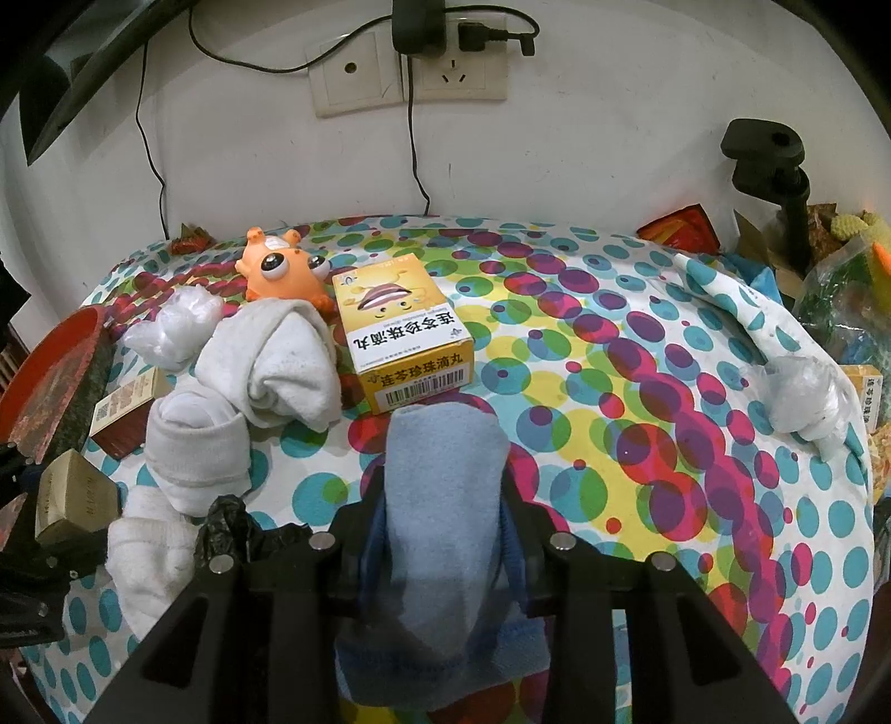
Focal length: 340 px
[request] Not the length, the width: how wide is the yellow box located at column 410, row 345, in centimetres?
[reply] I'd say 5.0cm.
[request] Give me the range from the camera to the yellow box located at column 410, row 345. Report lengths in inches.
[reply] About 5.6in from the camera.
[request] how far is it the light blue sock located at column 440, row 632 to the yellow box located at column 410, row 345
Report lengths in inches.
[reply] The distance is about 4.2in.
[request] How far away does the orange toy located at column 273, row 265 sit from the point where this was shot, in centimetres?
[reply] It's about 17.3cm away.
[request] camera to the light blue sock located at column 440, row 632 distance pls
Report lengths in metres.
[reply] Roughly 0.077m.
